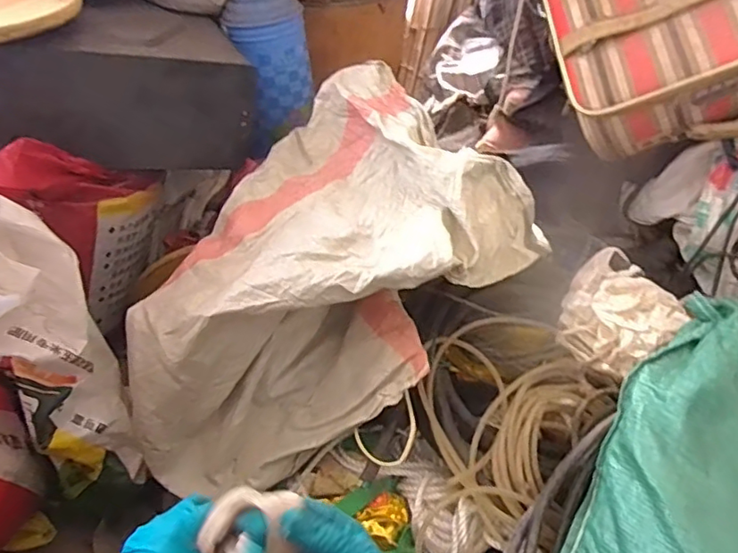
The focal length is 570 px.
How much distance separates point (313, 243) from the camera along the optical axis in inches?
29.58

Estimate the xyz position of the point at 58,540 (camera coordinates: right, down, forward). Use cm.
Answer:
(-52.8, 45.0, 91.5)

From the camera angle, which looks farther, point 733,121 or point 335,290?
point 733,121

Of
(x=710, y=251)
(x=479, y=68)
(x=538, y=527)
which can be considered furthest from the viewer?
(x=479, y=68)

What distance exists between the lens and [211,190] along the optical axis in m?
1.094

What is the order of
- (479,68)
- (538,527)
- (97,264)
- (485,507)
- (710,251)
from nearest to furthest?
(538,527)
(485,507)
(97,264)
(710,251)
(479,68)

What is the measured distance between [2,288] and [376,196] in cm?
49.5

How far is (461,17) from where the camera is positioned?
1.288 meters

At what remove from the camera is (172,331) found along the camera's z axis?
740 millimetres

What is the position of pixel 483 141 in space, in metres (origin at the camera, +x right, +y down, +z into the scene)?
(0.221, -0.264, 1.133)

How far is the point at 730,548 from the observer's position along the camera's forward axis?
1.903ft

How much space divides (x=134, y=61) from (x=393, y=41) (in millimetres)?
611

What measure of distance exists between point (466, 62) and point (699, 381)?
0.828m

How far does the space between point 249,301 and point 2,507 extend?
45.4 centimetres

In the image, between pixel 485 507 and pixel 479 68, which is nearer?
pixel 485 507

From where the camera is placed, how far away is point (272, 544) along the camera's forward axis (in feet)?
1.157

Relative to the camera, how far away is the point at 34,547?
89.7 centimetres

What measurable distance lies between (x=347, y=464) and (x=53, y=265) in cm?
48.9

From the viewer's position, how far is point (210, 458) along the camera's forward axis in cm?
83.6

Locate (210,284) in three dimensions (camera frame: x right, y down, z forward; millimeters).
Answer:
(-220, 12, 765)

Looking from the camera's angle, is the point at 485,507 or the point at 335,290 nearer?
the point at 335,290

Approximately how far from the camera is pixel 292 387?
2.856 ft

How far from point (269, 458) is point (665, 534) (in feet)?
1.631
